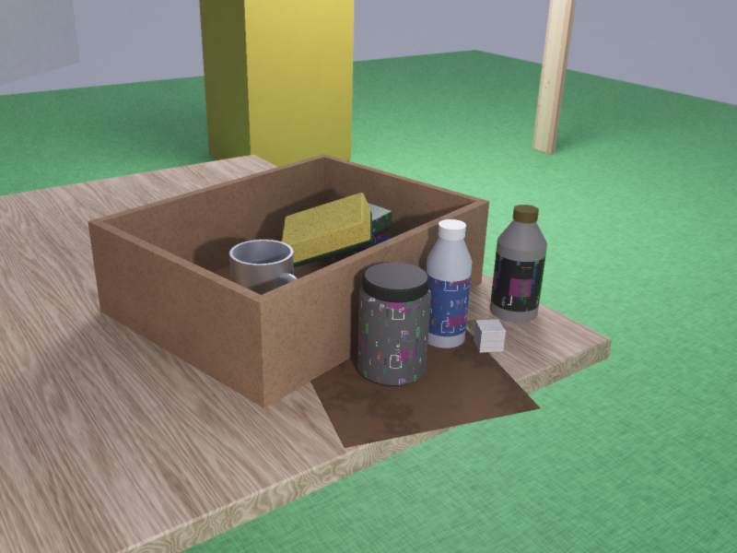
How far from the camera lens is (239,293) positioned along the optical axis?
2.402 feet

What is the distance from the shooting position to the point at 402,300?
0.759 meters

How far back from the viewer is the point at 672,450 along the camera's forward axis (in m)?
1.735

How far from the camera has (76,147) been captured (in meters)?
3.779

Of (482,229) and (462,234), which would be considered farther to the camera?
(482,229)

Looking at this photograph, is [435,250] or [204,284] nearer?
[204,284]

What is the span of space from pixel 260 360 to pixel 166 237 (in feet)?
0.989

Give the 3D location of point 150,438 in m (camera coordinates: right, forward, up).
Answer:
(-0.207, 0.718, -0.153)

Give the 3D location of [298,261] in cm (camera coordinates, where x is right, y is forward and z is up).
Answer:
(-8.6, 93.7, 1.9)

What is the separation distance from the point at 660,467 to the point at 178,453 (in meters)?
1.305

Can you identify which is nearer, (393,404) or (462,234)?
(393,404)

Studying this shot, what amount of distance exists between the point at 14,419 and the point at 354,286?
1.193ft

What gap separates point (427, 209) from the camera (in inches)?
41.33

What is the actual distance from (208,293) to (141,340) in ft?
0.531

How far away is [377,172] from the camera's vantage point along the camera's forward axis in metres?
1.090

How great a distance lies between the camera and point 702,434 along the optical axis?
1791 mm

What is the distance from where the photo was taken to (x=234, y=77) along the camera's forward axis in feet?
10.914
